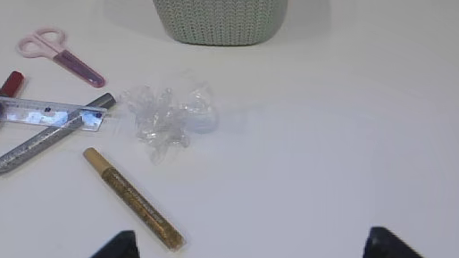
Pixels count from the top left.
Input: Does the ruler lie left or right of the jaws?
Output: left
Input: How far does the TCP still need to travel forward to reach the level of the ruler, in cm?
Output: 31.3
